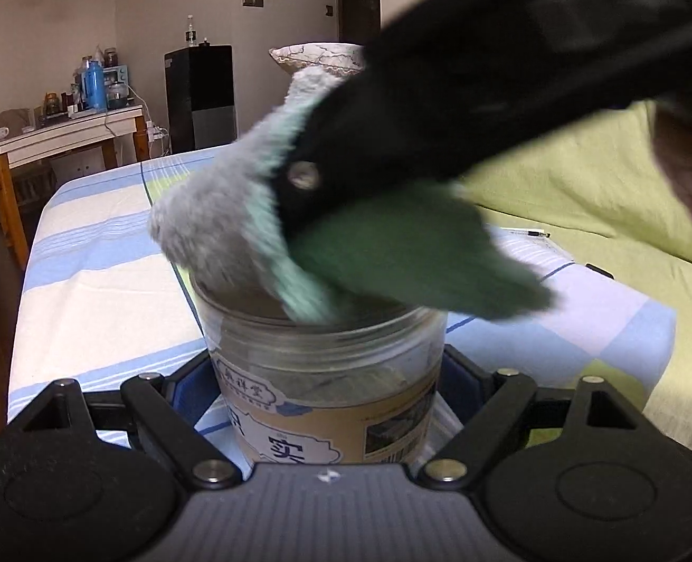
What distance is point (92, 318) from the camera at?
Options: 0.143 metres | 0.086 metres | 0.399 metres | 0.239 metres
0.239 metres
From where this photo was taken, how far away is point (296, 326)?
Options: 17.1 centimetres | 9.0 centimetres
9.0 centimetres
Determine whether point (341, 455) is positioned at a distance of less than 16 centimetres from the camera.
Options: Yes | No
Yes
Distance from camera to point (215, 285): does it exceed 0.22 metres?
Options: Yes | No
No
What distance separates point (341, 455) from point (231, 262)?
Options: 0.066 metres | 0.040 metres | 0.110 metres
0.066 metres
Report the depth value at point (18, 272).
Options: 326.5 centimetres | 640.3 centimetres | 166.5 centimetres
166.5 centimetres
